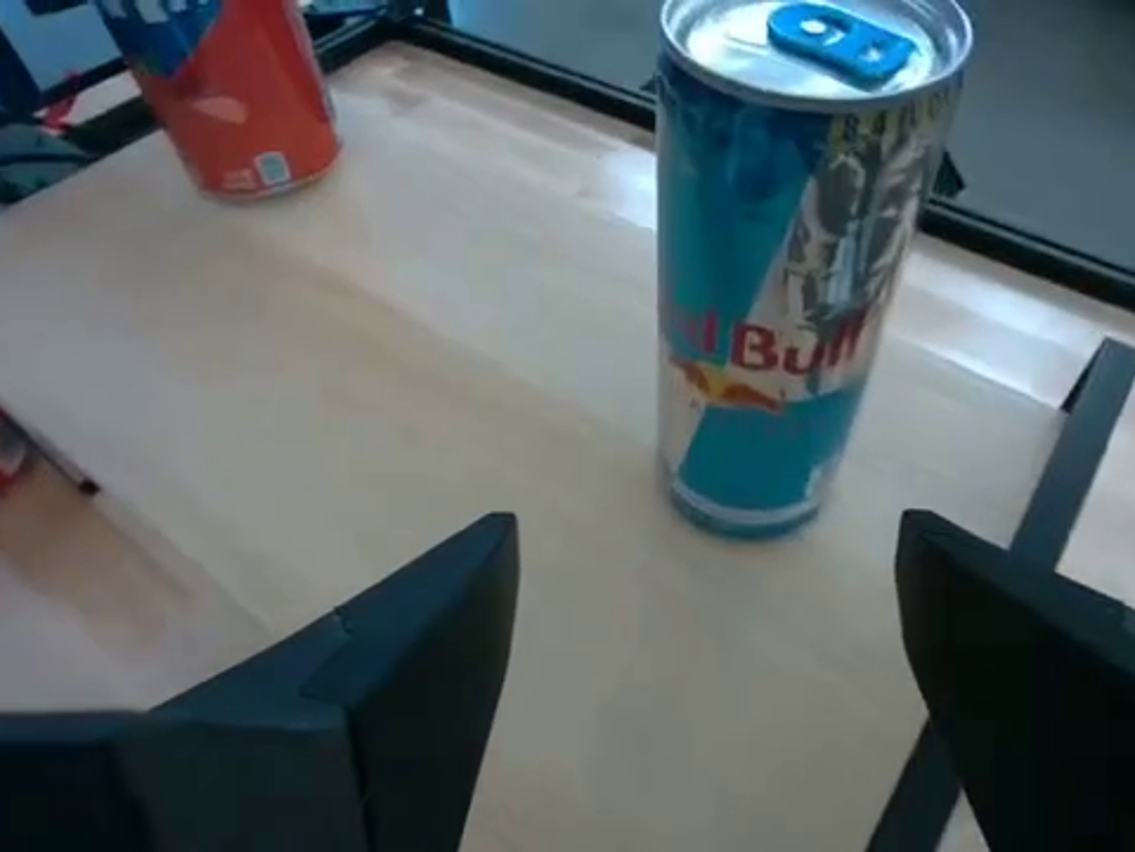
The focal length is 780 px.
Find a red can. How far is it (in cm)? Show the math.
Location: (218, 55)
Edge pixels: (153, 111), (312, 48)
Size in the image = sqrt((312 - 153)^2 + (111 - 48)^2) = 171 px
Actual size: about 6.3 cm
Depth = focal length * actual size / size in the image = 780 * 6.3 / 171 = 28.7 cm
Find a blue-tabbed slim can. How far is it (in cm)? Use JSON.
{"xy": [807, 86], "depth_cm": 11.9}
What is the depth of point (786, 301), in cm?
14.9
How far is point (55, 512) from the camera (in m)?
0.404
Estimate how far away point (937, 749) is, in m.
0.188
